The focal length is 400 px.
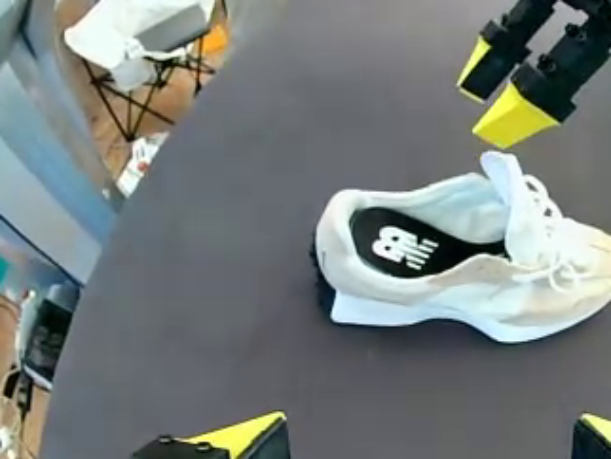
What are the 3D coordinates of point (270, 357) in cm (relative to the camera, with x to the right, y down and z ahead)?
(-3.6, 11.4, 35.2)

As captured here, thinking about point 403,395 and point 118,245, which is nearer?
point 403,395

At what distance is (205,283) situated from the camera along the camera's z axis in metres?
0.404

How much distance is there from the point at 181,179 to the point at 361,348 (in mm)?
304

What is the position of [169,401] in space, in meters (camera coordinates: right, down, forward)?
(-0.142, 0.156, 0.349)

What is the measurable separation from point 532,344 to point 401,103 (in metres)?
0.336

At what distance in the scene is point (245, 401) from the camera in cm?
33.6

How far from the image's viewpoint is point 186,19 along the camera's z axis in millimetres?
1497

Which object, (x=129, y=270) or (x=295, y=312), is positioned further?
(x=129, y=270)

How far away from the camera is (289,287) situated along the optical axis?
15.13 inches

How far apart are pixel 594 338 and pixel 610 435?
308mm

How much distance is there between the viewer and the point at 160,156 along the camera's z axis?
51.6cm

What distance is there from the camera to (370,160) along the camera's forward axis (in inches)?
17.58

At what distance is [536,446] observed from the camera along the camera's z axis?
0.261 meters

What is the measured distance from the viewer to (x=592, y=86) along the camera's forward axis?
47.1 cm

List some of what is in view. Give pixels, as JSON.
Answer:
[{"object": "shoe", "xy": [463, 255]}]

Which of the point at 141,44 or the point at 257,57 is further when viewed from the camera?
the point at 141,44

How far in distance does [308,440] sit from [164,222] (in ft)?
0.952
